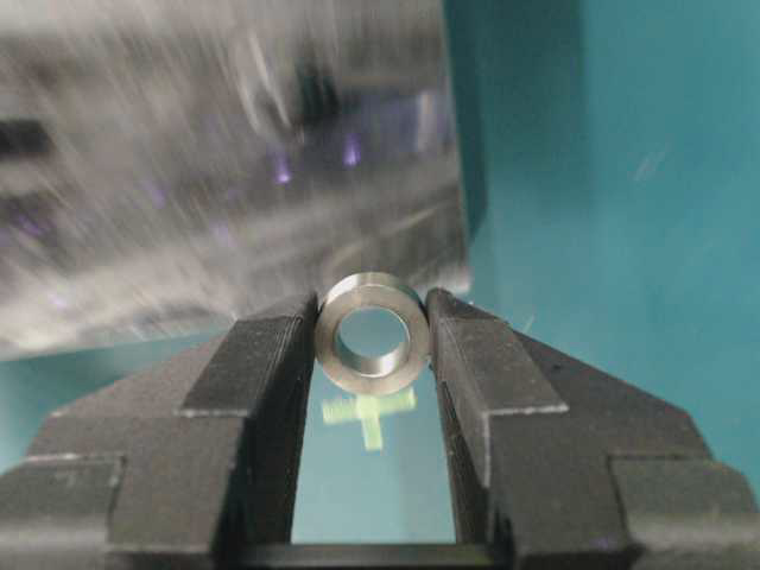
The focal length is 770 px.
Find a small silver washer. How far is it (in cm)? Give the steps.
Position in the image: (388, 373)
Opposite edges: (372, 272), (372, 394)
Span in pixels = 394 - 272 = 122 px
Physical span ≈ 2.7 cm
Distance from the camera = focal length * physical span / span in pixels = 770 * 2.7 / 122 = 17.0 cm
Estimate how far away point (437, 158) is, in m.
0.19
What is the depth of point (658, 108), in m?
0.21
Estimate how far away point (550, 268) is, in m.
0.22
